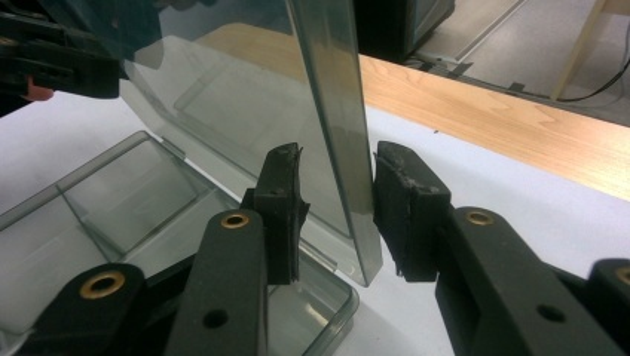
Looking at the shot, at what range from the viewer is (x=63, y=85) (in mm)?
174

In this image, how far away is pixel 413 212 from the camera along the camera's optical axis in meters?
0.077

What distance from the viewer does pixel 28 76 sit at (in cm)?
17.3

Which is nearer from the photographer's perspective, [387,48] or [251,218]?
[251,218]

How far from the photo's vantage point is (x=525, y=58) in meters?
1.527

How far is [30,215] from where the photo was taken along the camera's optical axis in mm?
201

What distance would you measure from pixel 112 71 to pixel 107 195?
0.295 feet

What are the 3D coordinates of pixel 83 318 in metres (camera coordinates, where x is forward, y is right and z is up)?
(0.051, -0.036, -0.022)

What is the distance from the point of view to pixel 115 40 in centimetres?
18.1

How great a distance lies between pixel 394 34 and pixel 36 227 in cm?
150.6

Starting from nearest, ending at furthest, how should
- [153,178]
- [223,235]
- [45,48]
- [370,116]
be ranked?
[223,235] < [45,48] < [153,178] < [370,116]

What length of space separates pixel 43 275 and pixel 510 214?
10.56 inches

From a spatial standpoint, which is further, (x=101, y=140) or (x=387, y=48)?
(x=387, y=48)

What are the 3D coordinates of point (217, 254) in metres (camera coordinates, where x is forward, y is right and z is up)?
(0.061, -0.018, -0.014)

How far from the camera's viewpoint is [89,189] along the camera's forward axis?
0.217 meters

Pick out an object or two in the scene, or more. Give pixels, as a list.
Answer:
- lid (327,89)

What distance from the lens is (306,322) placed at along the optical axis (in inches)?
6.56
